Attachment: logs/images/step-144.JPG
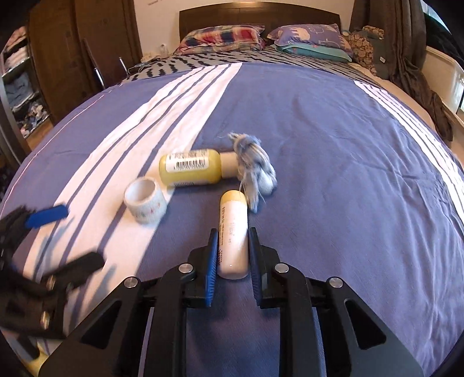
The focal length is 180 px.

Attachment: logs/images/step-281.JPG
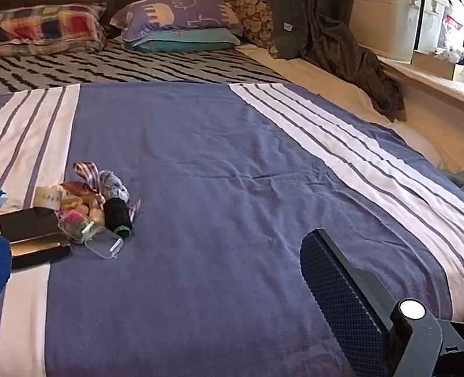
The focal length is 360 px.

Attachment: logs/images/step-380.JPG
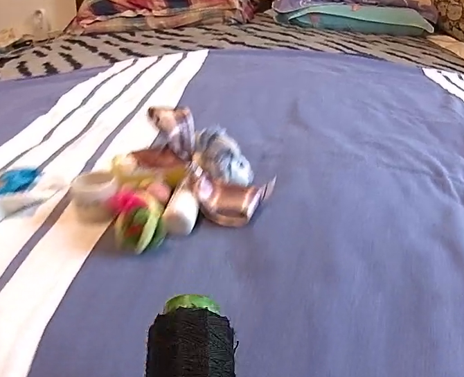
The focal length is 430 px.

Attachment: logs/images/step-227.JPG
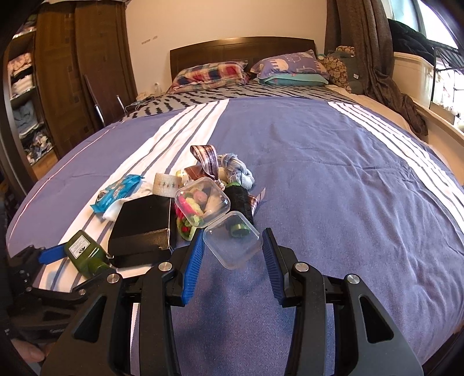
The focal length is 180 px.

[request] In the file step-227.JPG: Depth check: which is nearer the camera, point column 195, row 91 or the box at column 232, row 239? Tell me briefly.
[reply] Closer: the box at column 232, row 239
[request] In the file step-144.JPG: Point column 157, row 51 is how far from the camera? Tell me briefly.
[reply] Point column 157, row 51 sits about 1.377 m away.
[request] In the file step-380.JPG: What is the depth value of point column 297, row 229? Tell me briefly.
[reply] I'd say 0.250 m.
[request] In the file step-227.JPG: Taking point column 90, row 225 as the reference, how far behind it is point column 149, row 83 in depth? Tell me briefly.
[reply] 1.436 m, approximately.
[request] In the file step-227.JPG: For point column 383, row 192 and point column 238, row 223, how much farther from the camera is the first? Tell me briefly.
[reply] My estimate is 0.078 m.
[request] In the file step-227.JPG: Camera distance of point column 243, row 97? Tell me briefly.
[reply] It's about 0.724 m away.
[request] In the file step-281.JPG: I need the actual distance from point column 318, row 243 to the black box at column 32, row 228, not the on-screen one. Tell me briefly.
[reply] ~0.338 m
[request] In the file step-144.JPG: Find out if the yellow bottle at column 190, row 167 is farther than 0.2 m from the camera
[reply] No.
